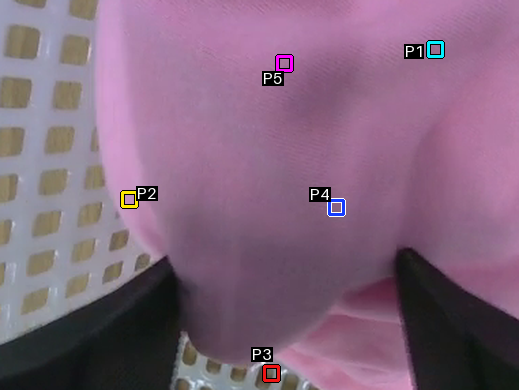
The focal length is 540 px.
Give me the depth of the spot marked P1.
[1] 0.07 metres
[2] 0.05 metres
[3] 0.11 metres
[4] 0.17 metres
3
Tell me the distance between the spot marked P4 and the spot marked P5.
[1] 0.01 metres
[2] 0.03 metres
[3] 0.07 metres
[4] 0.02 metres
2
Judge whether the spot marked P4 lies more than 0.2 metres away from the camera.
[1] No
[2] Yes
1
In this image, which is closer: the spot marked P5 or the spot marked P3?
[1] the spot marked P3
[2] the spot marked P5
2
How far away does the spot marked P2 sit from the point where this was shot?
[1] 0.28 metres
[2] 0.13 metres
2
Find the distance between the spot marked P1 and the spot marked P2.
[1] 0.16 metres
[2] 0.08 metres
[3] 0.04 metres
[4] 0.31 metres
2
